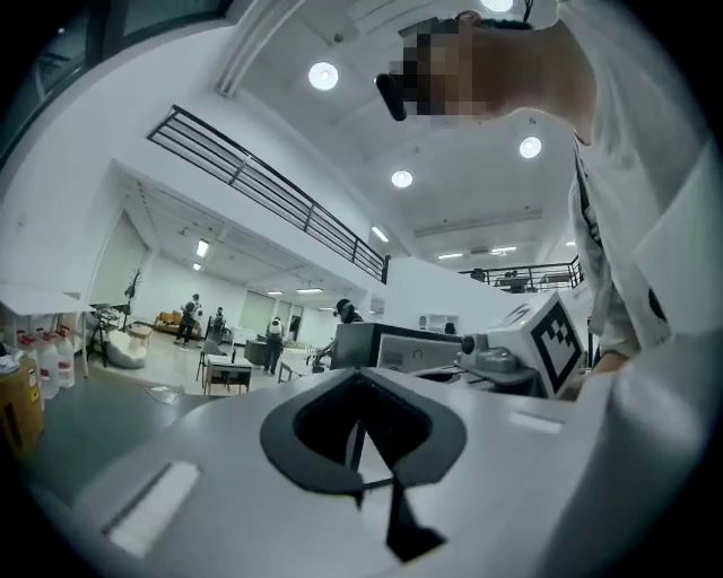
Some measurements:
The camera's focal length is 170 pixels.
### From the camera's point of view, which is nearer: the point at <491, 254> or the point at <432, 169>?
The closer one is the point at <432, 169>.

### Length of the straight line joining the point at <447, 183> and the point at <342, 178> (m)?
approx 3.32 m

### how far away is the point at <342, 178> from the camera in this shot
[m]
Maybe 4.23 m.

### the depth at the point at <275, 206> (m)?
Estimated at 2.81 m.

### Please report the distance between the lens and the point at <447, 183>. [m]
Roughly 4.57 m from the viewpoint.

